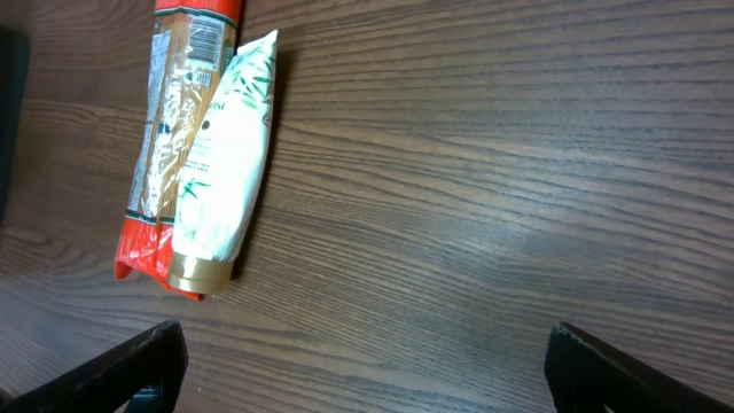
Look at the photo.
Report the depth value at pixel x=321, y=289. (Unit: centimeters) 28.7 centimeters
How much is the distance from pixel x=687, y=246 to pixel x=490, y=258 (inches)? 4.1 inches
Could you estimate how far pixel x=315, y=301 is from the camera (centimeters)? 28.8 centimeters
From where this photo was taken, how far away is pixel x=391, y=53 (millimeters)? 281 millimeters
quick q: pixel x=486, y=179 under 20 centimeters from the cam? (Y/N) N
